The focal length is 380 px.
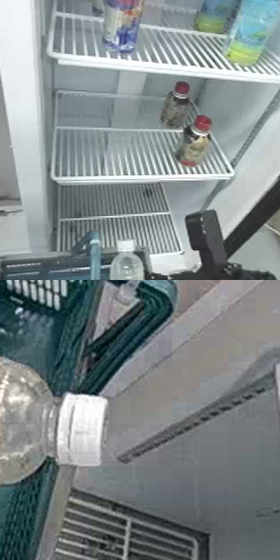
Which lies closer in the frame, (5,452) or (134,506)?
(5,452)

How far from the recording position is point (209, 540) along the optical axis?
2.555ft

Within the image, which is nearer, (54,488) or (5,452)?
(5,452)

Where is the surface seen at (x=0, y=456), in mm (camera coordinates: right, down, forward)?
(-53, 14, 139)

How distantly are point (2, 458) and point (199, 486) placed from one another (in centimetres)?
46.6

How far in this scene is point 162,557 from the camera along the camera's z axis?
0.721 meters

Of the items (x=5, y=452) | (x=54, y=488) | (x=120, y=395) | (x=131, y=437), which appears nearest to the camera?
(x=5, y=452)

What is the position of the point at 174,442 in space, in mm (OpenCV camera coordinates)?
(41, 27, 469)

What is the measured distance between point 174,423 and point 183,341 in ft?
0.408

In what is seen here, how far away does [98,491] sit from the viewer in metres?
0.644

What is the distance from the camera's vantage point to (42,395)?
15.0 centimetres

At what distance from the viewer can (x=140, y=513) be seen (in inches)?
28.04

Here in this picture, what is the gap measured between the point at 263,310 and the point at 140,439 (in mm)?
229

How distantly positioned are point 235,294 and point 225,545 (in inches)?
22.16

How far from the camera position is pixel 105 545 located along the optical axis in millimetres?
666

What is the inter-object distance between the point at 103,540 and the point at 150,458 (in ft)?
0.775

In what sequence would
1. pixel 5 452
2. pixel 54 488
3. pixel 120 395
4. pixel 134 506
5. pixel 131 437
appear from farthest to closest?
pixel 134 506 → pixel 131 437 → pixel 120 395 → pixel 54 488 → pixel 5 452

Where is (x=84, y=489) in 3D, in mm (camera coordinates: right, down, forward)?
(-97, 119, 644)

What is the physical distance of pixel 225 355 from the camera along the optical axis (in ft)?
1.078

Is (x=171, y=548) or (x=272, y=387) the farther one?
(x=171, y=548)

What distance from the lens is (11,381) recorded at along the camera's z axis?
0.464 ft

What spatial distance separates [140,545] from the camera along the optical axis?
2.305 feet

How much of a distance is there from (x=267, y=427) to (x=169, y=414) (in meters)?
0.103
